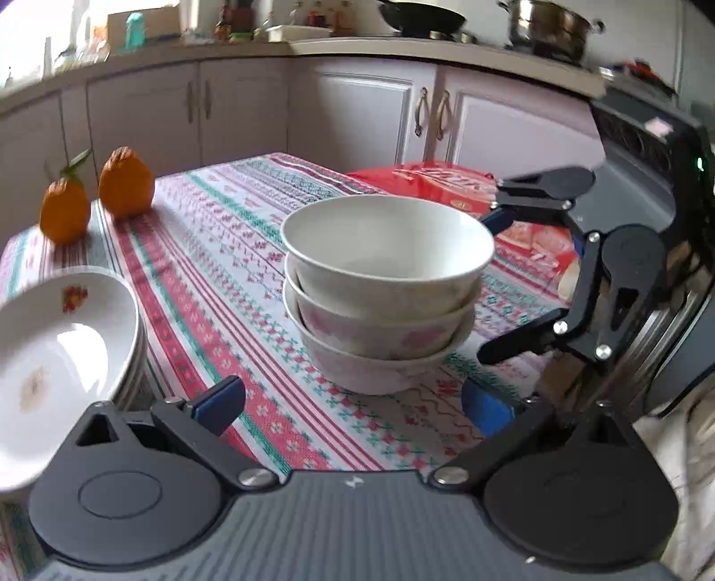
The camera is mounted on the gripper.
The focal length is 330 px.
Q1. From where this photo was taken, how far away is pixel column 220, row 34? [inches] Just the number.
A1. 41.4

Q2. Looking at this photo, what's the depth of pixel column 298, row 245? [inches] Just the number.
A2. 7.1

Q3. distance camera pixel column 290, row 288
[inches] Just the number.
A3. 6.6

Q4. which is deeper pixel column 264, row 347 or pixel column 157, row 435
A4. pixel column 264, row 347

